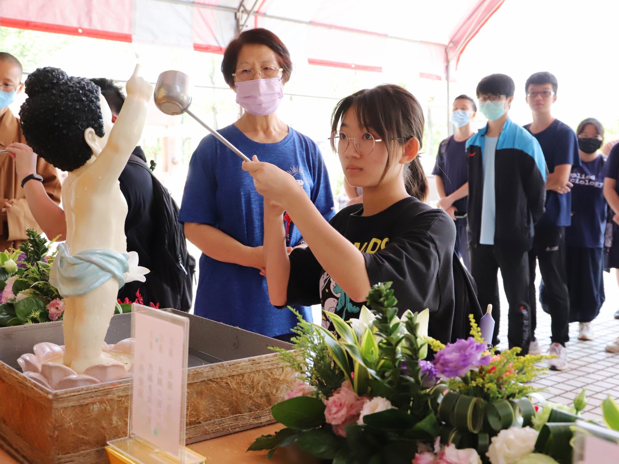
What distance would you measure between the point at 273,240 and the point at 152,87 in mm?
348

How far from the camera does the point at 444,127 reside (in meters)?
6.37

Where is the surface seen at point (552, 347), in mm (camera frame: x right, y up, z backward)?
(1323, -629, -3450)

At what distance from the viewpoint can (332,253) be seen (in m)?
0.93

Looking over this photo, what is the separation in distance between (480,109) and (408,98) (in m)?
2.22

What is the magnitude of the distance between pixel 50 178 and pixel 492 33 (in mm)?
5994

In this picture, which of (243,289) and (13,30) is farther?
(13,30)

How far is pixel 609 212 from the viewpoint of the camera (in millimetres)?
4317

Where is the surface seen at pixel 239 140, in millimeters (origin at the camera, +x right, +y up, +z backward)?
(-176, 230, -1553)

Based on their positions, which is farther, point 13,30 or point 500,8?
point 13,30

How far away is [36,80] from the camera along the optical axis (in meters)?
0.95

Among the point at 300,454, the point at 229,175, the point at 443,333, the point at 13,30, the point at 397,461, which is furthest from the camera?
the point at 13,30

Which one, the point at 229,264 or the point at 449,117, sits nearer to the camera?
the point at 229,264

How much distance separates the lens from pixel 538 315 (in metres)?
4.97

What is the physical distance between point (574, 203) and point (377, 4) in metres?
2.44

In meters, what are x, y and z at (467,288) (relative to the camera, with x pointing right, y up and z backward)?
(0.29, -0.10, -1.17)

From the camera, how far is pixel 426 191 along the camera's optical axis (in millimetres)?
1324

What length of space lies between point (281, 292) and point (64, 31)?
128 inches

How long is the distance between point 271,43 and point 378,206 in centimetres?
60

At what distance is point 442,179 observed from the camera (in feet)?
13.9

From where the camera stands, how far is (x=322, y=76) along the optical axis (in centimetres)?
891

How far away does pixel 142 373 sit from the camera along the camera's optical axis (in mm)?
713

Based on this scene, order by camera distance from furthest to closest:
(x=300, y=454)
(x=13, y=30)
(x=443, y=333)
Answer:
(x=13, y=30) > (x=443, y=333) > (x=300, y=454)
